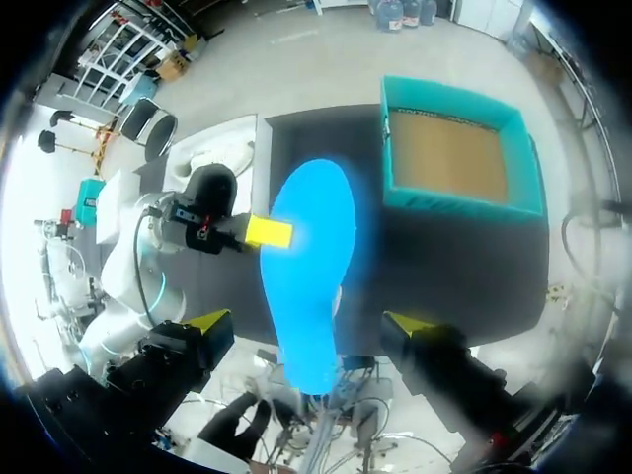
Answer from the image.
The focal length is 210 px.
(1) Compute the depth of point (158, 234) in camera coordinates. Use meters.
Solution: About 0.232 meters
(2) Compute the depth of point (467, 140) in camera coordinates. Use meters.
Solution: About 0.414 meters
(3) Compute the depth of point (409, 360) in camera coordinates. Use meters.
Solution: About 0.071 meters
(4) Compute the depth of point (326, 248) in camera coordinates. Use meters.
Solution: About 0.181 meters
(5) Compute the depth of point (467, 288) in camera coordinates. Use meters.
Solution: About 0.426 meters
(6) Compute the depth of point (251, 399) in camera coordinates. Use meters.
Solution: About 1.290 meters
